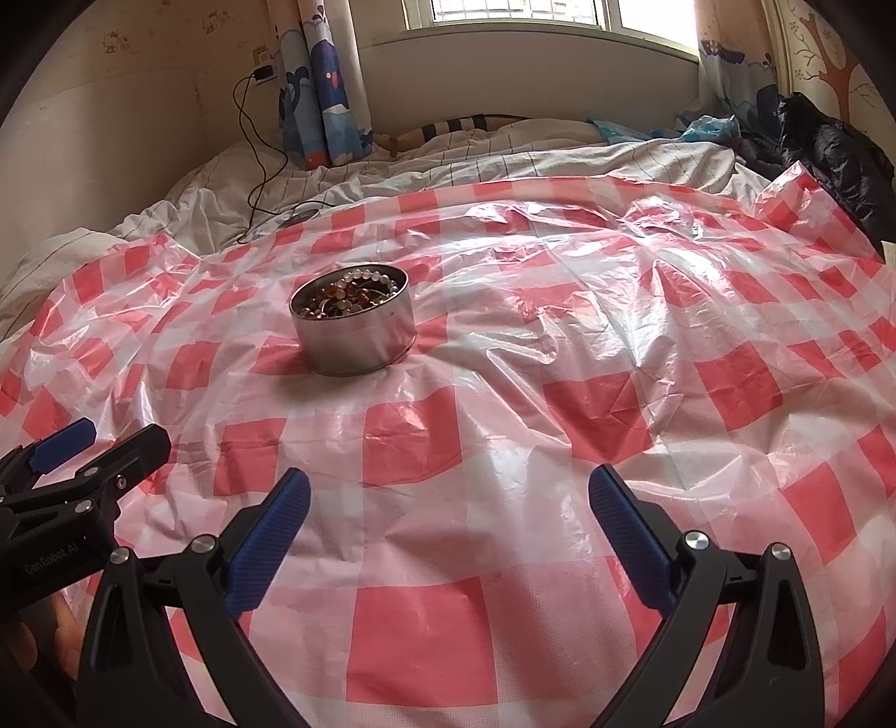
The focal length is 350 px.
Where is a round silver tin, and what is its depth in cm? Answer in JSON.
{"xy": [354, 331], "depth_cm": 22.9}
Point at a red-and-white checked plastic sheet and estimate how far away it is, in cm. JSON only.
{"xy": [643, 364], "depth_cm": 19.2}
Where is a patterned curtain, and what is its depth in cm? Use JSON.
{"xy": [318, 94], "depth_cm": 60.0}
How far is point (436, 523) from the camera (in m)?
0.15
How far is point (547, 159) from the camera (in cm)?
56.2
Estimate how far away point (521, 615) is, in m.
0.10
